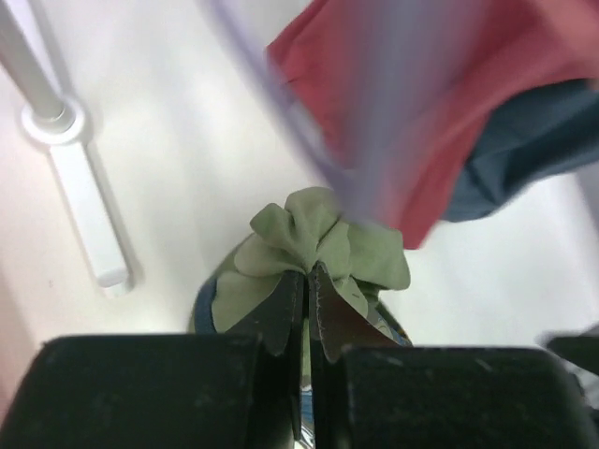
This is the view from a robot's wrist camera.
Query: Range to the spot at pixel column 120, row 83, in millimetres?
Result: 408 mm.
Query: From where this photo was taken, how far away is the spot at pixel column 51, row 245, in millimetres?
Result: 358 mm.
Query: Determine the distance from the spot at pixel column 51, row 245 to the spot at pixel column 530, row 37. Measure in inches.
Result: 18.0 in.
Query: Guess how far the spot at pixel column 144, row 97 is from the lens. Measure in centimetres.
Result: 41.4 cm.
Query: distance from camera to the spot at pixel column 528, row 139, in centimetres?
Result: 39.7 cm.
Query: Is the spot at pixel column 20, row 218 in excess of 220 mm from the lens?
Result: Yes.
